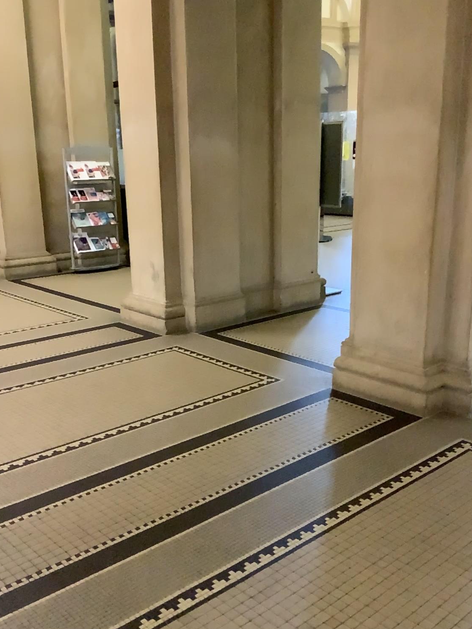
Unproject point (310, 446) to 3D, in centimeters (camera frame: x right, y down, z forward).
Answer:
(40, 71, 361)

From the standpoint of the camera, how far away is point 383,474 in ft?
10.7

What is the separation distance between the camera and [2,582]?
2450mm

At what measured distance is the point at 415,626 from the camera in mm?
2185

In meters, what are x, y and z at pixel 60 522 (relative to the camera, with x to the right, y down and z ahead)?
(-0.75, 0.89, 2.87)

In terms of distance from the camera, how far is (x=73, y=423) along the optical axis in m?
3.95

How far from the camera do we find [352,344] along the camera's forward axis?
4434 mm

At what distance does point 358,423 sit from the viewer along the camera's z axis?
3905mm

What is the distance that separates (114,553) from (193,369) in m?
2.30

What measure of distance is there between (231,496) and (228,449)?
0.52m

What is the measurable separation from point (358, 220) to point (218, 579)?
8.26 ft

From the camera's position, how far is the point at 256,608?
2302 millimetres

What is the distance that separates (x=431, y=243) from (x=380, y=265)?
1.07ft

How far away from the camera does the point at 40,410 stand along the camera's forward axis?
4.14 meters

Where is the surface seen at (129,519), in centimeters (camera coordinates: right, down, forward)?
(-46, 89, 291)

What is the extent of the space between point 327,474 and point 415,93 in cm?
217

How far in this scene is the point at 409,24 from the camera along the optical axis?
3743mm
